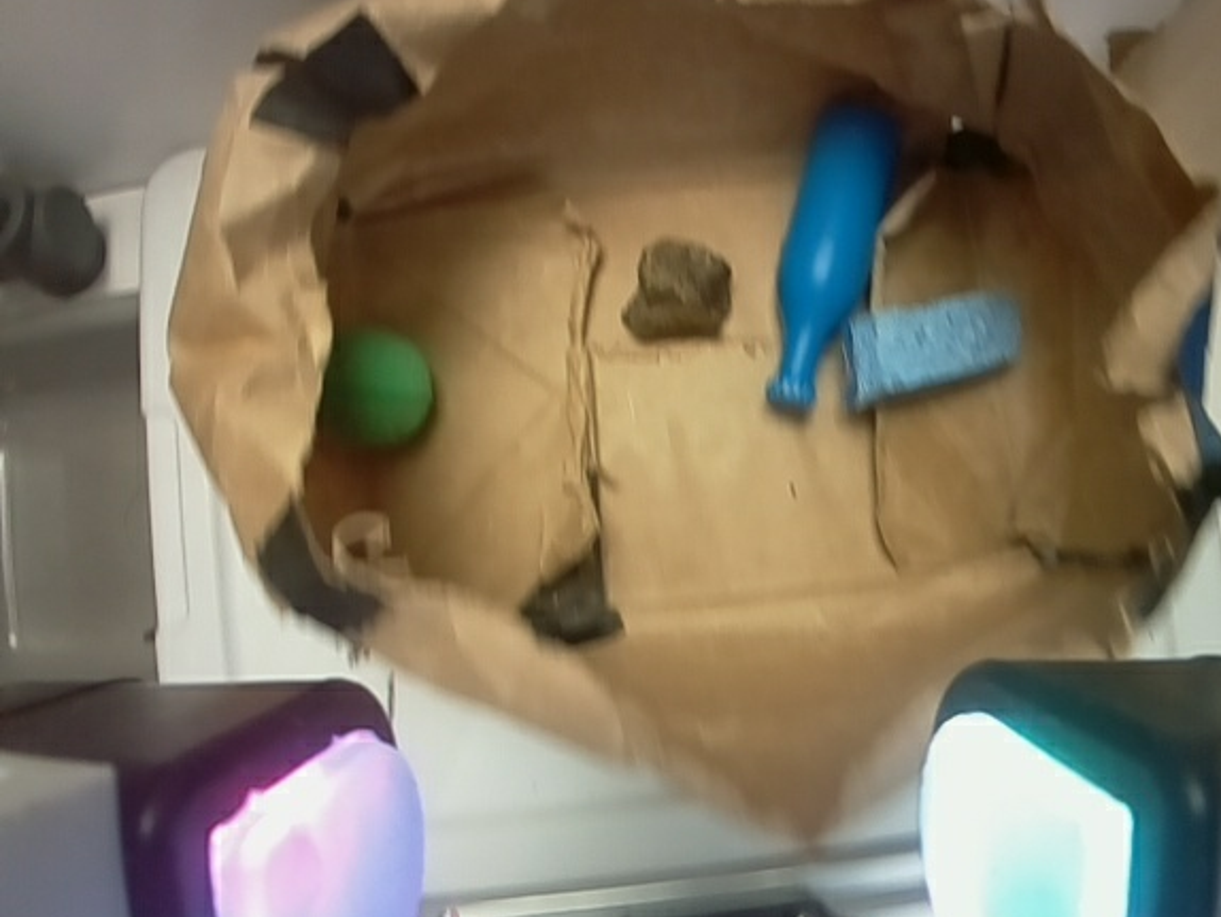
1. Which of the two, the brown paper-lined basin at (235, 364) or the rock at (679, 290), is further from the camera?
rock
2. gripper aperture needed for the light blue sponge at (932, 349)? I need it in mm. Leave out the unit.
28
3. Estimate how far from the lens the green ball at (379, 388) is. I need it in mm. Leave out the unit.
234
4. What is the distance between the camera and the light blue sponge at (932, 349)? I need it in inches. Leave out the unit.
9.3
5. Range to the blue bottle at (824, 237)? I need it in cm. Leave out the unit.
24.1
